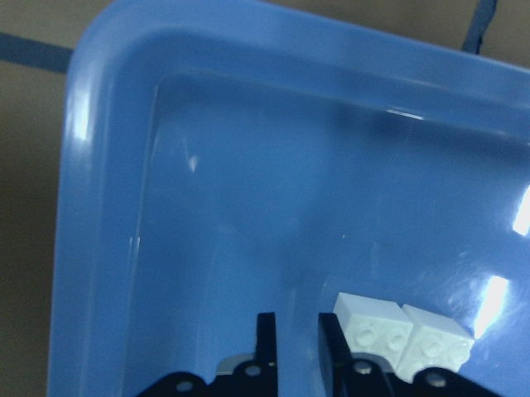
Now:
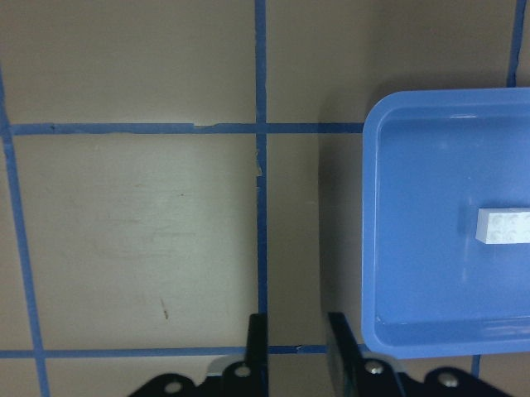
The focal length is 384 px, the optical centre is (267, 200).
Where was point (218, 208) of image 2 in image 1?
out of view
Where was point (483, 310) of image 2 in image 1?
out of view
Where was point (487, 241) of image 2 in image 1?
hidden
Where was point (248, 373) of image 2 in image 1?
on the gripper
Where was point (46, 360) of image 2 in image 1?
out of view
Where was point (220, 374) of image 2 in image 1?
on the gripper
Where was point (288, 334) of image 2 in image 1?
out of view
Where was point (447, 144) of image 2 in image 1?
[311, 155]
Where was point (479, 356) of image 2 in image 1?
out of view
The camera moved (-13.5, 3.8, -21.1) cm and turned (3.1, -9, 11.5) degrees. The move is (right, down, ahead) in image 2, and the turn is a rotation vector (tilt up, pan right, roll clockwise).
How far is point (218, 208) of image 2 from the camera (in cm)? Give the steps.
Match in image 1: out of view, so can't triangulate
Depth ≈ 38.4 cm
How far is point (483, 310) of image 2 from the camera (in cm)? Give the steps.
Match in image 1: out of view, so can't triangulate
Depth ≈ 41.6 cm
